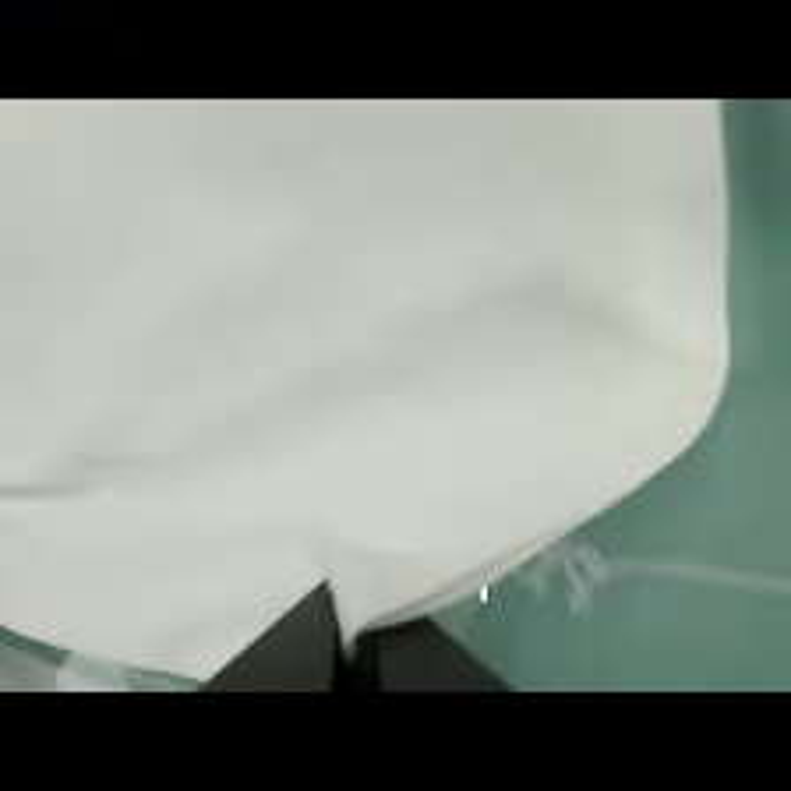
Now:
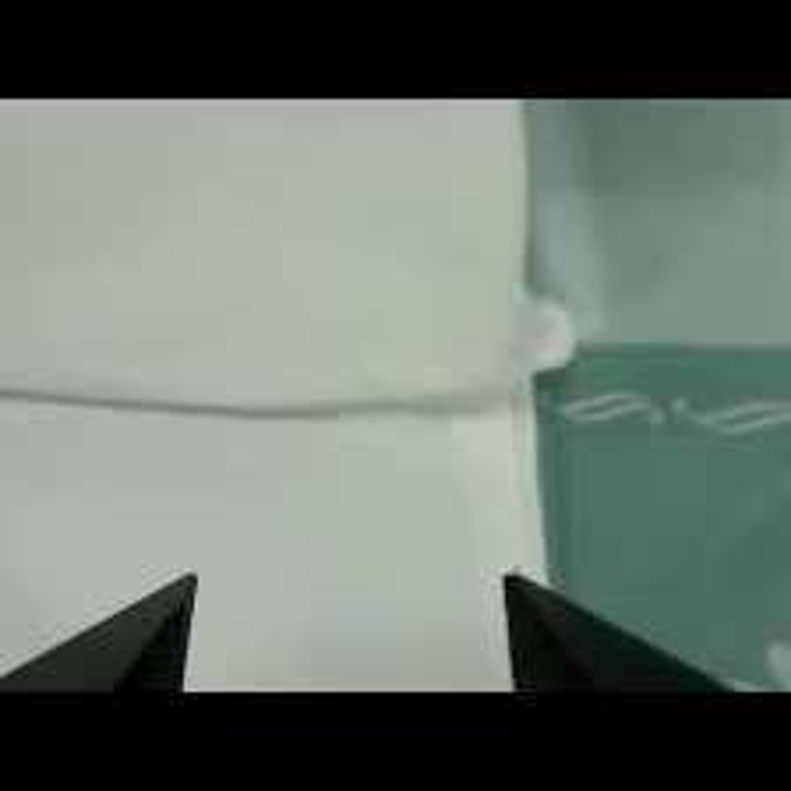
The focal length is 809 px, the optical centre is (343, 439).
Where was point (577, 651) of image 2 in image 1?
on the gripper
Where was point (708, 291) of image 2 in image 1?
out of view
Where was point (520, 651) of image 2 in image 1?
on the gripper
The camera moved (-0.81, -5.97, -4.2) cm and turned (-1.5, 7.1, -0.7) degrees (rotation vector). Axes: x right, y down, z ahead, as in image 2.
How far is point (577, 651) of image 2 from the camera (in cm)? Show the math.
Match in image 1: it moves with the camera, so can't triangulate
Depth ≈ 15.1 cm
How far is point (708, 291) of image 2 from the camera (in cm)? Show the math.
Match in image 1: out of view, so can't triangulate
Depth ≈ 20.5 cm
